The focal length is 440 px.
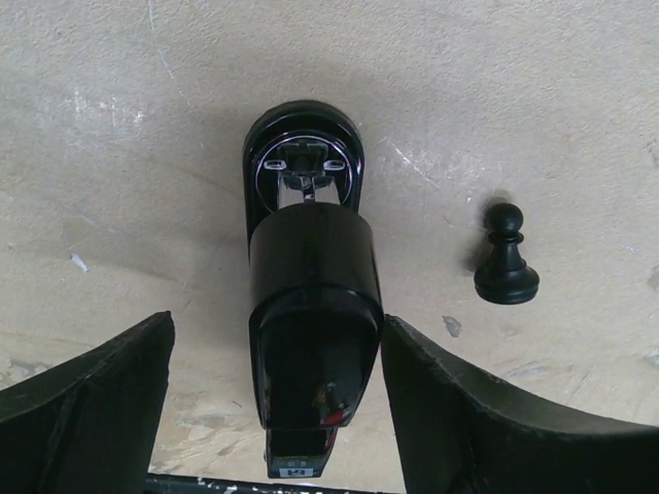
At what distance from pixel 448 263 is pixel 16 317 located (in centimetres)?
16.8

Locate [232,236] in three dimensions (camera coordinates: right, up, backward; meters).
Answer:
(-0.034, 0.004, -0.152)

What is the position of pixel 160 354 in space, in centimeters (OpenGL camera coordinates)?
(-5.1, -3.2, -12.8)

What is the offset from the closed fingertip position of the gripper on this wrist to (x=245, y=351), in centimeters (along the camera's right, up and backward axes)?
(-1.8, -1.9, -3.8)

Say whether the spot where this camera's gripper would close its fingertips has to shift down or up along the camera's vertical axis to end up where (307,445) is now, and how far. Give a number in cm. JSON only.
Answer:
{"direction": "down", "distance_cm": 3.9}

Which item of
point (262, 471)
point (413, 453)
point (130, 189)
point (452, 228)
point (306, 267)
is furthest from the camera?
point (262, 471)

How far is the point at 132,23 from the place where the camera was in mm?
111

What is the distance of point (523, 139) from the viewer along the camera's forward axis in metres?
0.141

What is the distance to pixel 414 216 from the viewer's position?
0.505 ft

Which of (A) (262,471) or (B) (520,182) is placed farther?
(A) (262,471)

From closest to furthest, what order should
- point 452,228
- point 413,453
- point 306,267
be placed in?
point 306,267, point 413,453, point 452,228

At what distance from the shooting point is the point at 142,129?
5.01 inches

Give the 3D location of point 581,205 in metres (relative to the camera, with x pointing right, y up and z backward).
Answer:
(0.087, 0.014, -0.158)

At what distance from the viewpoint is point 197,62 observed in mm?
118

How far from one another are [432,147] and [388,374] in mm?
71

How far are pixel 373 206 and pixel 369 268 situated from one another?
0.214 ft

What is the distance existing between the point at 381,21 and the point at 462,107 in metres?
0.035

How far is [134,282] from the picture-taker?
159mm

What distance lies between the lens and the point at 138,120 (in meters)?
0.126

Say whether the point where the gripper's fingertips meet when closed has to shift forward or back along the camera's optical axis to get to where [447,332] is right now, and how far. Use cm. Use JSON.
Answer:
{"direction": "forward", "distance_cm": 4.2}

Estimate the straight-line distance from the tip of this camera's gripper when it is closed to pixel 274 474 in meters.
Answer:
0.071

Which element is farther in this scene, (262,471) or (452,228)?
(262,471)

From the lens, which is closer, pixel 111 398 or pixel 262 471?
pixel 111 398

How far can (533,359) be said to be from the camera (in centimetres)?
20.5

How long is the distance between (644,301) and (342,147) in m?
0.148

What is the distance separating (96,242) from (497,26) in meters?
0.141

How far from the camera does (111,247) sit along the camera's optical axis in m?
0.149
